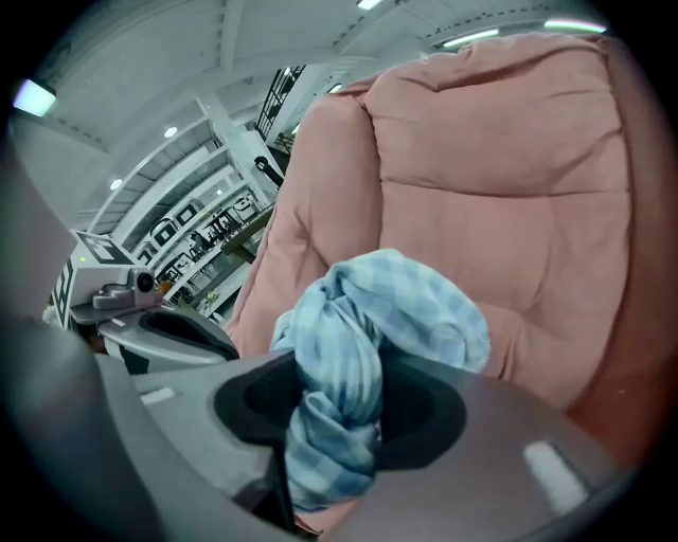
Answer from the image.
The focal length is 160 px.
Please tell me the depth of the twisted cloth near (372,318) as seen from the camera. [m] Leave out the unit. 0.078
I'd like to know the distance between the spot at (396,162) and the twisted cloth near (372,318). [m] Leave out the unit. 0.231
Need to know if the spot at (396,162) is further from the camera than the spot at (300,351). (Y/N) Y
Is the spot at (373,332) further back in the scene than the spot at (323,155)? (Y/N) N
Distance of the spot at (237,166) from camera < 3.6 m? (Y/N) Y
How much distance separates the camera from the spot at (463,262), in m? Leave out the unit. 0.175
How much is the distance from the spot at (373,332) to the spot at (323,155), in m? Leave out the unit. 0.271
